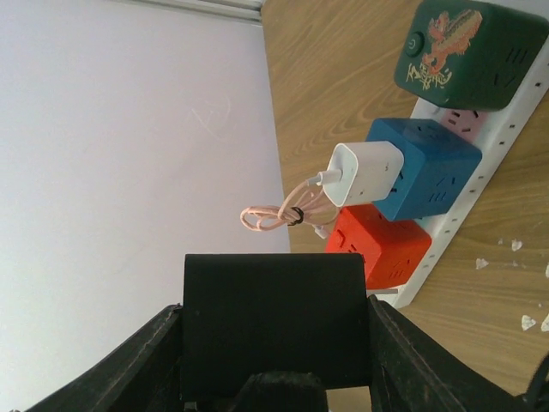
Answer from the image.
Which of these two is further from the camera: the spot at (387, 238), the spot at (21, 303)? spot at (21, 303)
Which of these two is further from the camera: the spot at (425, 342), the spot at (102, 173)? spot at (102, 173)
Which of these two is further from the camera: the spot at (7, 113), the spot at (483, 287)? spot at (7, 113)
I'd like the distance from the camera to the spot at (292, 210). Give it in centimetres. 25.8
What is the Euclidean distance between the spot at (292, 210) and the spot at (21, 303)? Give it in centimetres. 44.0
